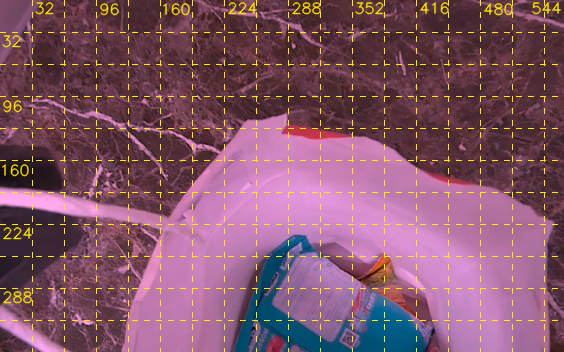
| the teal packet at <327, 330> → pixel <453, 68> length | 11.2 inches |
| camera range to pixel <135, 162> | 18.3 inches |
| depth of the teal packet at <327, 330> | 12.4 inches |
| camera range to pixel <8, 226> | 3.6 inches |
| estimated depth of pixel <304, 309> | 12.7 inches |
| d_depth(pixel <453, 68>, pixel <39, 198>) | 13.4 inches |
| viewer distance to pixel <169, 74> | 19.4 inches |
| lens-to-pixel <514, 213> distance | 6.4 inches |
